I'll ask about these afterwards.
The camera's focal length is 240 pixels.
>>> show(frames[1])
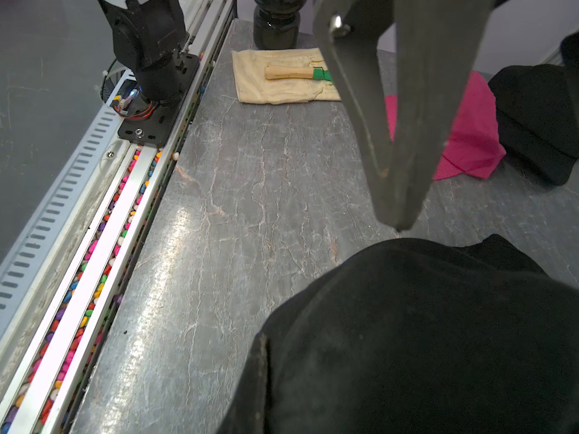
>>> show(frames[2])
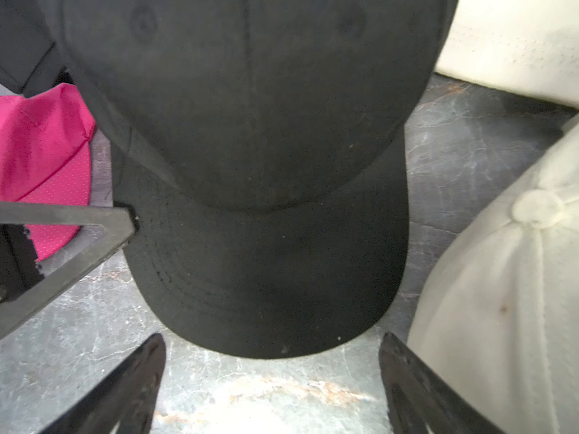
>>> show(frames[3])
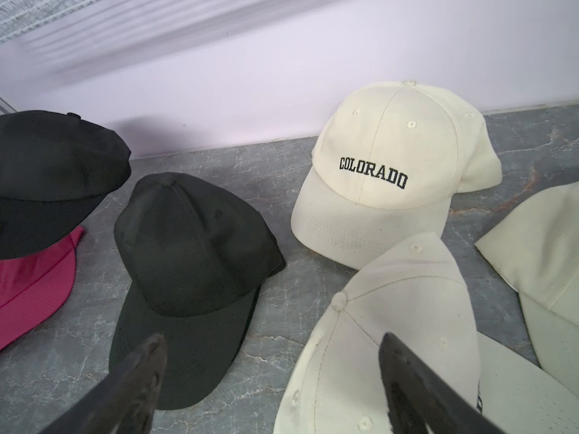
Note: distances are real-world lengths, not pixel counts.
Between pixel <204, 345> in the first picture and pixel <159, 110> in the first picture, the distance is 33.2 cm.
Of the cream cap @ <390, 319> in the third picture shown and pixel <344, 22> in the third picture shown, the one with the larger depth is pixel <344, 22> in the third picture shown.
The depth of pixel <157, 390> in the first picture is 24.6 cm.
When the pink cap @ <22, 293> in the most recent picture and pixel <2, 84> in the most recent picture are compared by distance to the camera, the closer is the pink cap @ <22, 293> in the most recent picture.
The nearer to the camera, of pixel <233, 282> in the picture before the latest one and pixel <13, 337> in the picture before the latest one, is pixel <233, 282> in the picture before the latest one.
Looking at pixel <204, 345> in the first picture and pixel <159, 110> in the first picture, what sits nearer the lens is pixel <204, 345> in the first picture.
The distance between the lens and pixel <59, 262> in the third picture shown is 38.6 cm.
